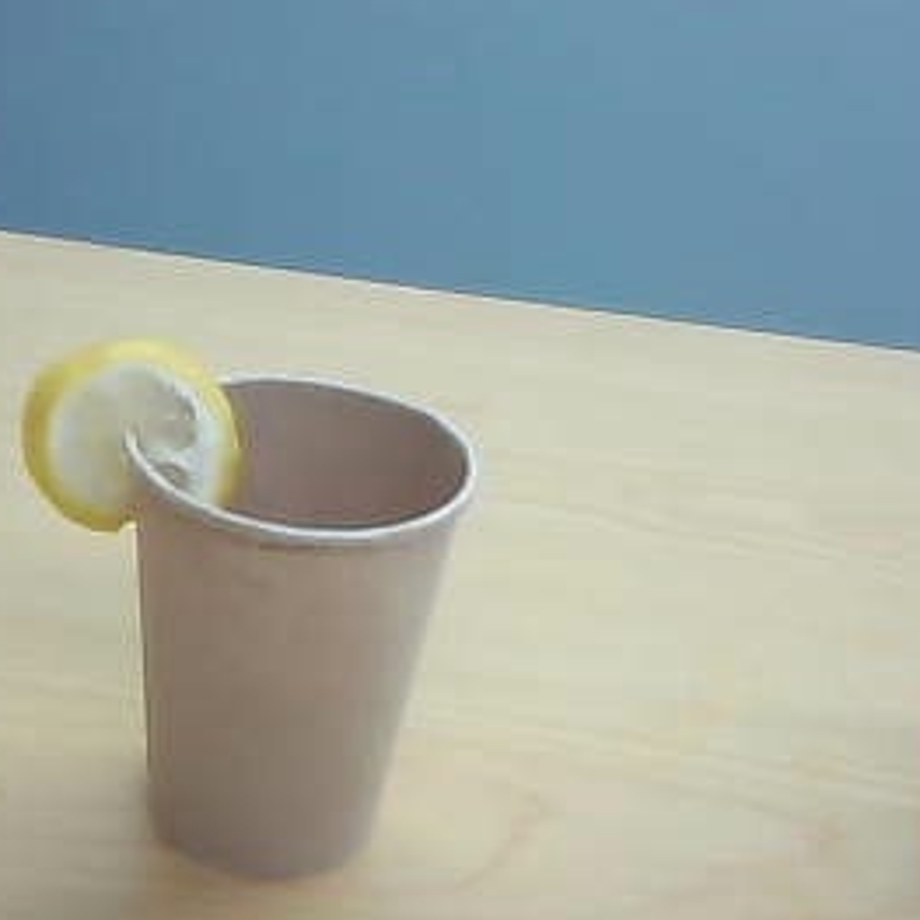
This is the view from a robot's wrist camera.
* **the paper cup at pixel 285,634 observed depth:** 12.3 in
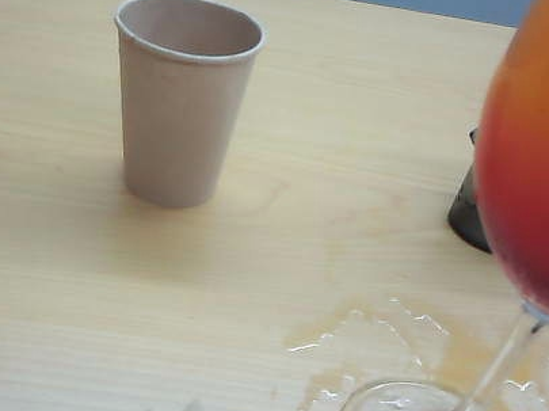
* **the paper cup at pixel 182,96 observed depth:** 11.3 in
